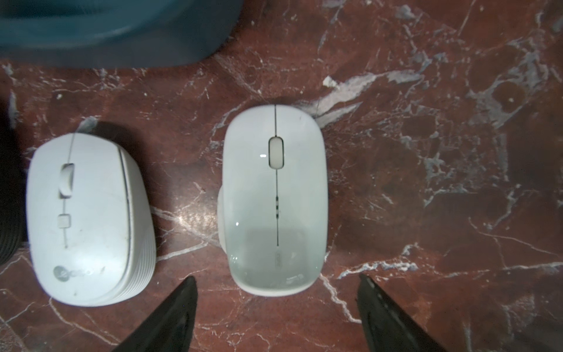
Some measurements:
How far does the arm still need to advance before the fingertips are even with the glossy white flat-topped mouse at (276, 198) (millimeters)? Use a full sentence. The remaining forward travel before the fingers are even with the glossy white flat-topped mouse at (276, 198) is 21 millimetres.
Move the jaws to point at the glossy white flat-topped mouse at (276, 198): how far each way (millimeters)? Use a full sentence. The gripper is lined up with the glossy white flat-topped mouse at (276, 198) once it moves 1 millimetre to the left and 34 millimetres up.
